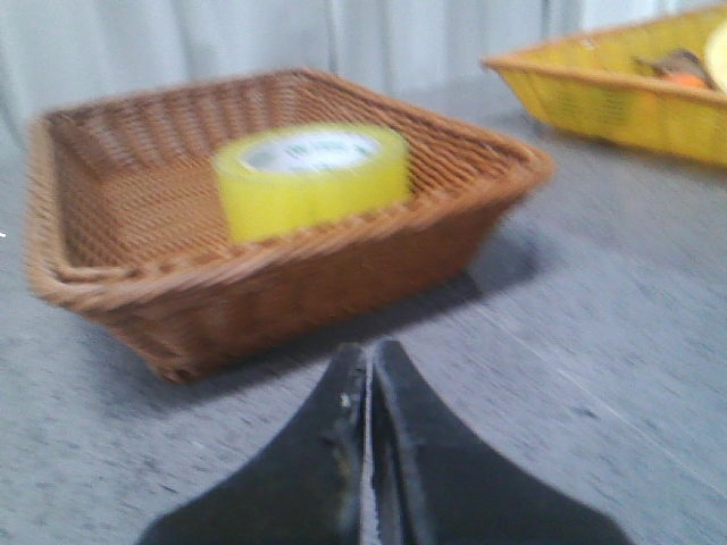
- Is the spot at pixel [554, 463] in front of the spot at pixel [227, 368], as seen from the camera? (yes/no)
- Yes.
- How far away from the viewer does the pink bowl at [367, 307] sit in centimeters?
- No pink bowl visible.
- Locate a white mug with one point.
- Not found.
